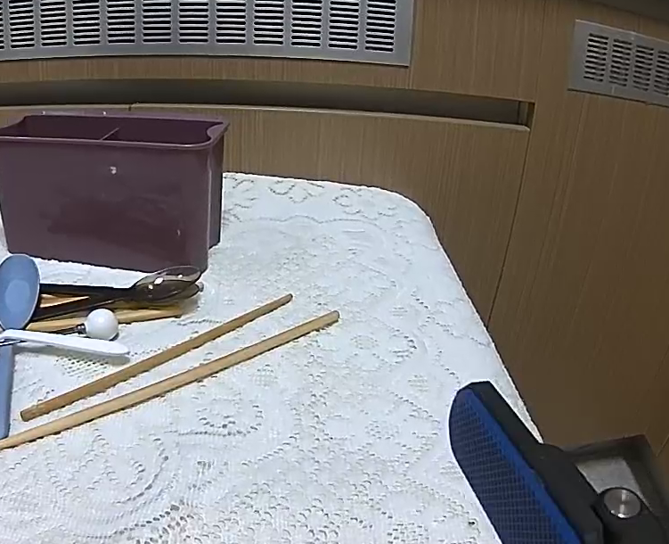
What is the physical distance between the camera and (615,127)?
0.589m

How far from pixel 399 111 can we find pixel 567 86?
0.670 ft

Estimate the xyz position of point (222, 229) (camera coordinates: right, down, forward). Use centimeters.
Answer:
(-10.1, -3.8, 48.6)

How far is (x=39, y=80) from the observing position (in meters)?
0.498

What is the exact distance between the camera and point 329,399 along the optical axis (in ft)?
1.030

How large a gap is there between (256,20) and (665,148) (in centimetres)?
53.3

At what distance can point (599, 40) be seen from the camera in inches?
21.24

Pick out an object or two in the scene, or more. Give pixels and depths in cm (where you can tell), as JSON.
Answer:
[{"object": "white lace cloth", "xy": [223, 508]}, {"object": "dark purple divided holder", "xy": [108, 189], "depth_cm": 37.5}, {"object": "white spoon", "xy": [9, 336], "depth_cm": 29.8}]

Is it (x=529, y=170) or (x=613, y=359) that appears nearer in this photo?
(x=529, y=170)

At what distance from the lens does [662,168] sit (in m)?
0.621

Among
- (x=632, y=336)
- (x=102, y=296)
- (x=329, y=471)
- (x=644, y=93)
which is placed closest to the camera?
(x=329, y=471)

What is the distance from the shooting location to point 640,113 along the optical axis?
23.02 inches

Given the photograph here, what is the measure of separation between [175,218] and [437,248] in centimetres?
24.0

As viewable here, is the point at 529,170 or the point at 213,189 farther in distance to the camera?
the point at 529,170

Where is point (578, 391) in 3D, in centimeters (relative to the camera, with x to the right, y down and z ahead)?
(39.0, 19.0, 79.2)

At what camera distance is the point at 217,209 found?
446 mm

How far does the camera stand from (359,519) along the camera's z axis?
239 mm
